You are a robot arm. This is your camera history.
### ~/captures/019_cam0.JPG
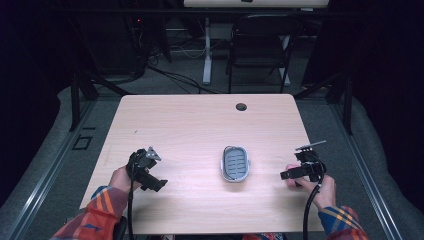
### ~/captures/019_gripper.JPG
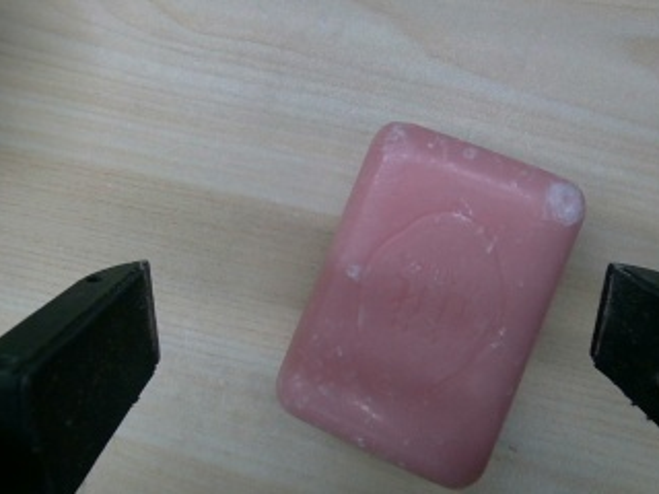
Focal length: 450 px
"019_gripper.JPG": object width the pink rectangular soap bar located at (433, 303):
5.1 cm.
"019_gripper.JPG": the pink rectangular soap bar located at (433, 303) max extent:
7.6 cm.
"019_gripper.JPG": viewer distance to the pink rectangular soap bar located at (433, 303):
10.2 cm.
